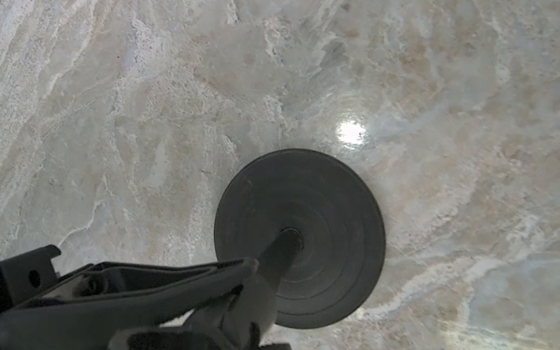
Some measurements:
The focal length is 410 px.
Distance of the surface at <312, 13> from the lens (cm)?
approximately 29.5 cm
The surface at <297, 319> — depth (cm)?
approximately 29.0 cm
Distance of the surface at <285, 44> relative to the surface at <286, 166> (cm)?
approximately 8.2 cm
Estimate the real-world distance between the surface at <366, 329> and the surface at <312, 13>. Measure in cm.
approximately 20.4 cm
